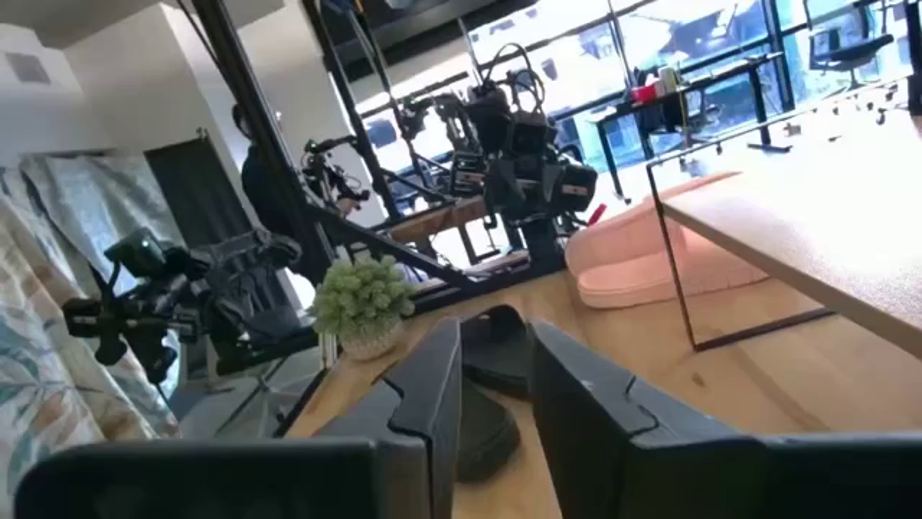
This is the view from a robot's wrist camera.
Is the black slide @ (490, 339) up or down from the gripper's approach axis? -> down
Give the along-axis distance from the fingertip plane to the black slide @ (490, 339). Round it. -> around 38 cm
